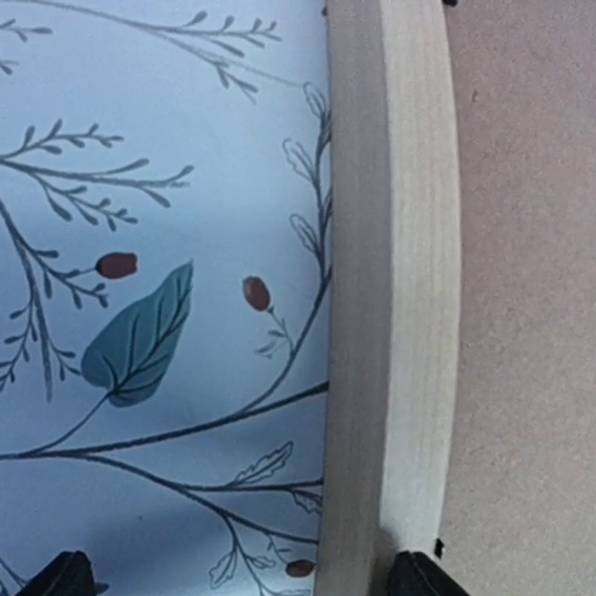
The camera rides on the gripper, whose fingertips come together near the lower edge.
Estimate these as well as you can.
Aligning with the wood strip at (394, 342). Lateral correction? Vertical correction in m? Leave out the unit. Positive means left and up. [-0.030, 0.046]
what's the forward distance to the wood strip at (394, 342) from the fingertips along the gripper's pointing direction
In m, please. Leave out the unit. 0.020
